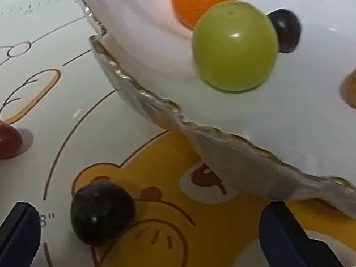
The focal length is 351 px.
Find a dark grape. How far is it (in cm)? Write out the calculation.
Pixel: (102, 212)
Edges: (78, 190), (121, 234)
Span in pixels = sqrt((121 - 78)^2 + (234 - 190)^2) = 62 px
True span ≈ 2.6 cm
Depth = focal length * true span / span in pixels = 351 * 2.6 / 62 = 14.7 cm
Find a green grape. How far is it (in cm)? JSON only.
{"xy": [235, 48], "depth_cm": 17.1}
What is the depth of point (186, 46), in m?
0.225
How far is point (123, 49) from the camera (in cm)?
16.7
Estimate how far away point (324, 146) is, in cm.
16.5
